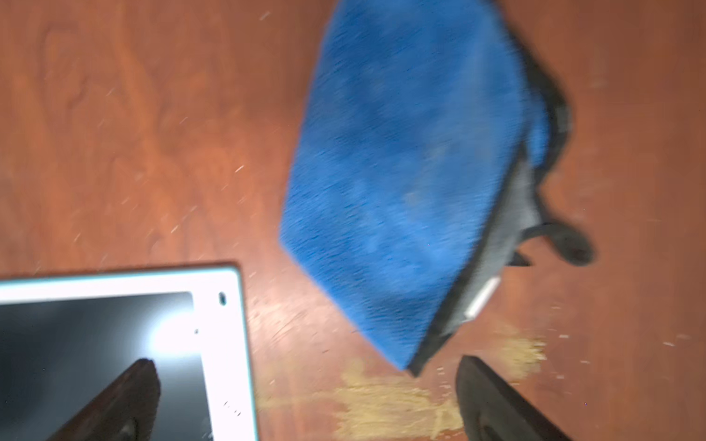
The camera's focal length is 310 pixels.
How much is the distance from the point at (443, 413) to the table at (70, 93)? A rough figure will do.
12in
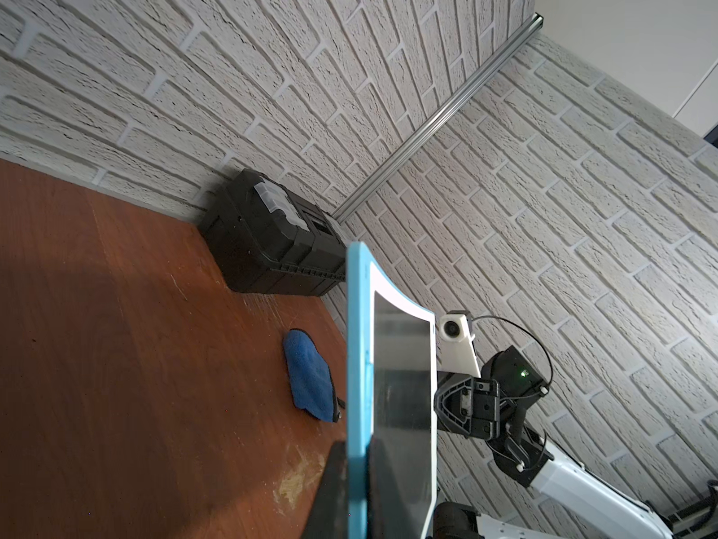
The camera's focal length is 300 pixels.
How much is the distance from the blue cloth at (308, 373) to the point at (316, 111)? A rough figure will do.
20in
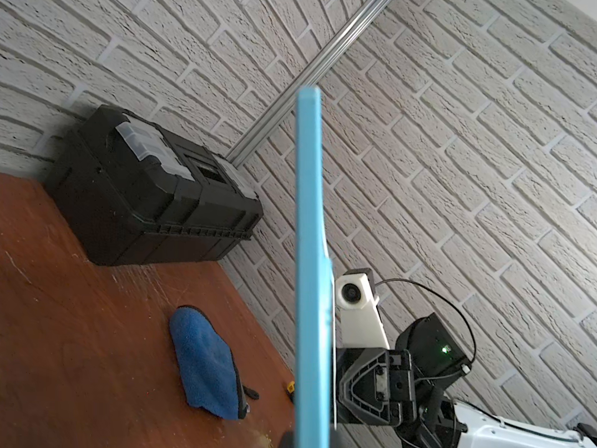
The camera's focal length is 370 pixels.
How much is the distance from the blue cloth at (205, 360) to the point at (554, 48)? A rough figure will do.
33in
